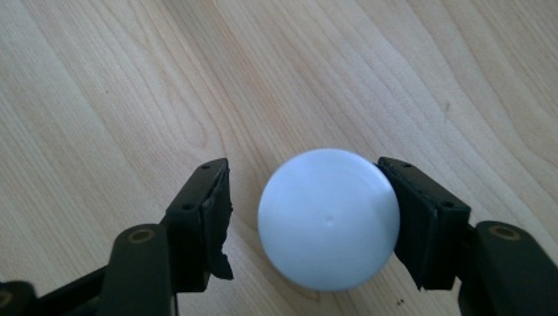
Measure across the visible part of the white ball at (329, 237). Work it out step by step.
True span ≈ 4.4 cm
Edge pixels: (329, 149), (329, 290)
Apparent span = 290 - 149 = 141 px
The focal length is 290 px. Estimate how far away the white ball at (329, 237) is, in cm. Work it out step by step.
Depth = focal length × true span / apparent span = 290 × 4.4 / 141 = 9.0 cm
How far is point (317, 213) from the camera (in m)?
0.090
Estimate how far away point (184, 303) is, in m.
0.133
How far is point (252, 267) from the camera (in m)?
0.133
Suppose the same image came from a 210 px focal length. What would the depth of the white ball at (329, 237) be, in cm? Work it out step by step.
Depth = focal length × true span / apparent span = 210 × 4.4 / 141 = 6.6 cm
